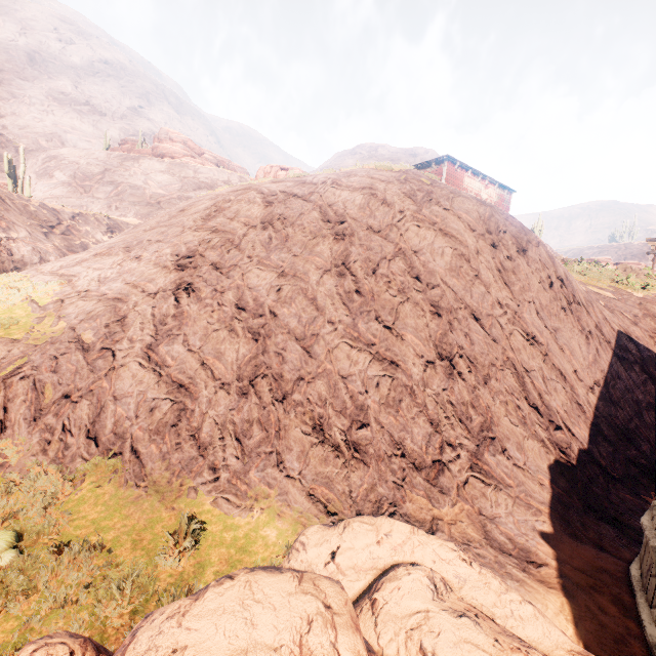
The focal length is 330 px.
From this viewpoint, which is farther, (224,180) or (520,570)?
(224,180)

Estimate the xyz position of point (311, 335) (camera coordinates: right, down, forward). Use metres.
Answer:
(-0.38, 0.17, 7.36)

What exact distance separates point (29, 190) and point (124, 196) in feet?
39.6

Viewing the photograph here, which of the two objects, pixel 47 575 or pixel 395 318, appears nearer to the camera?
pixel 47 575

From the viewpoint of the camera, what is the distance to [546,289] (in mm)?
8805

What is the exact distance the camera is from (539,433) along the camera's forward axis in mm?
6711

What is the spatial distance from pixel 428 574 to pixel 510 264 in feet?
28.4

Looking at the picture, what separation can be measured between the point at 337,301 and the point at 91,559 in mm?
6136

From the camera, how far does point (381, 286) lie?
8.27 m

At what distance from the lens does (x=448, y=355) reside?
7.31m

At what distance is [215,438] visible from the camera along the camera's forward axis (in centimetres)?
581

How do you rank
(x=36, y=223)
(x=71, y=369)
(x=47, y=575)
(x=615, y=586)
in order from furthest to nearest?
1. (x=36, y=223)
2. (x=71, y=369)
3. (x=615, y=586)
4. (x=47, y=575)

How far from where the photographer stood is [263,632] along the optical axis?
4.25 feet

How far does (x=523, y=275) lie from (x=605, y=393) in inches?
136

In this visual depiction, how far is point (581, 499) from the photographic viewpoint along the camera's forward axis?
596 cm

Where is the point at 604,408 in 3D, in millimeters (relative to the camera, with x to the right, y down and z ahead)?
(6501, 1894, 7719)

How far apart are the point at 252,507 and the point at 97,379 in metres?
3.88

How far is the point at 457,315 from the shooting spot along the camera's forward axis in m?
7.93

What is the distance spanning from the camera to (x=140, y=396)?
20.3ft

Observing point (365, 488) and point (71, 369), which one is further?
point (71, 369)

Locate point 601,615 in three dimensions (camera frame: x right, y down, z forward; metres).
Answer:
(3.25, 3.42, 3.90)

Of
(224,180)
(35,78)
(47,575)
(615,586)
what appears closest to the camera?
(47,575)

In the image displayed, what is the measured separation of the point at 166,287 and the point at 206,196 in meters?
8.48
